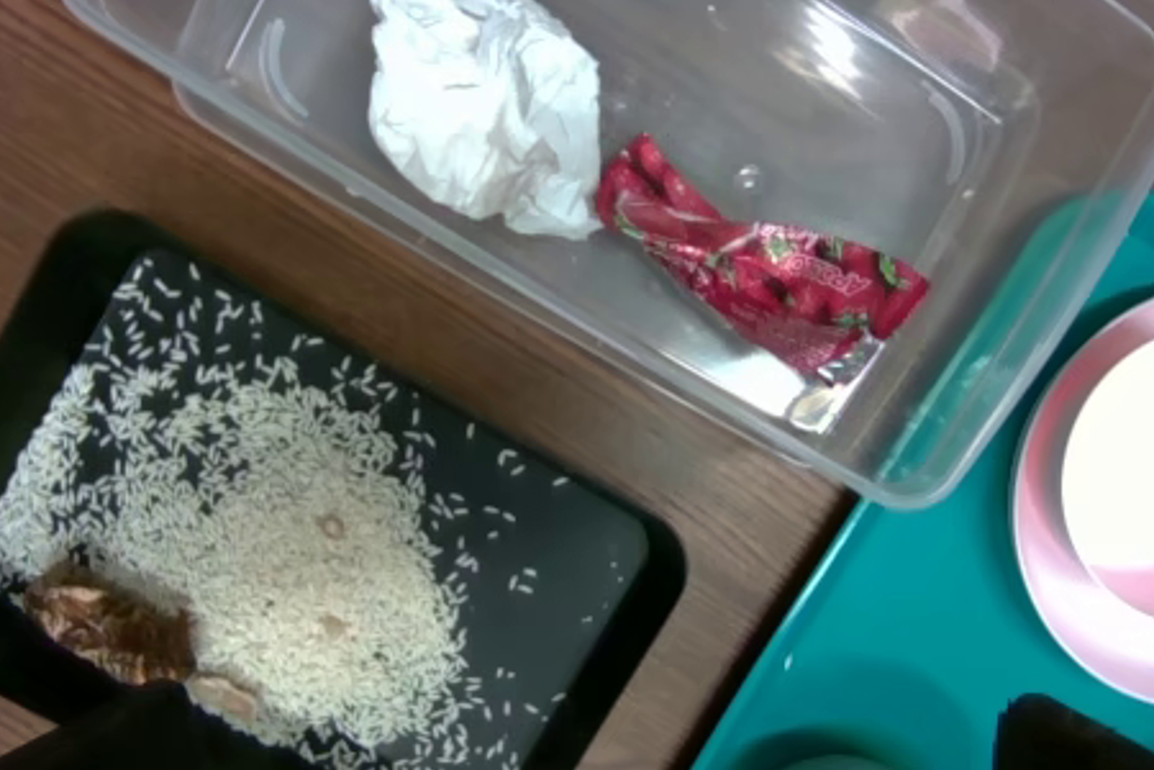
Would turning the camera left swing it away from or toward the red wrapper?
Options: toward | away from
away from
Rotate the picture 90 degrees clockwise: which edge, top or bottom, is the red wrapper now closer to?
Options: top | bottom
bottom
